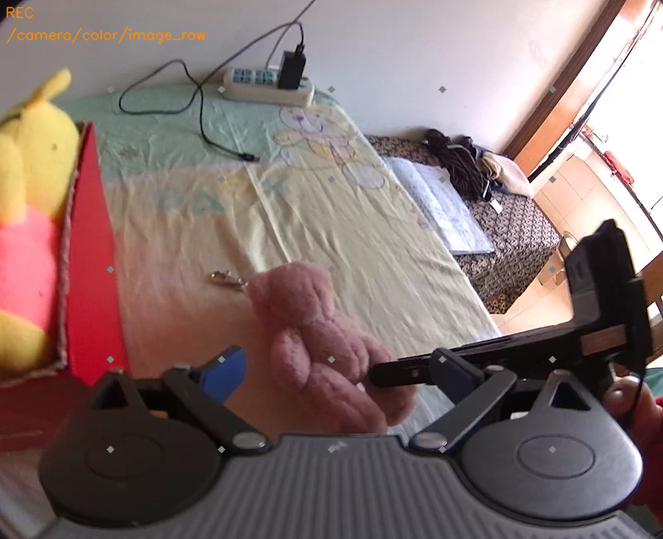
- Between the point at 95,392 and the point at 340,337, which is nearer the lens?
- The point at 95,392
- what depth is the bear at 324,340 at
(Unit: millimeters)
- Around 192 millimeters
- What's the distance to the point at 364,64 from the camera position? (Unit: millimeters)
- Around 579 millimeters
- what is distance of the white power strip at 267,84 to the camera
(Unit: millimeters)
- Around 455 millimeters
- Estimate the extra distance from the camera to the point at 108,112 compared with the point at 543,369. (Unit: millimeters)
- Around 210 millimeters
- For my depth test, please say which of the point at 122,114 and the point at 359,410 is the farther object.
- The point at 122,114
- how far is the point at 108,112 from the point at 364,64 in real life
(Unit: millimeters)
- Around 536 millimeters
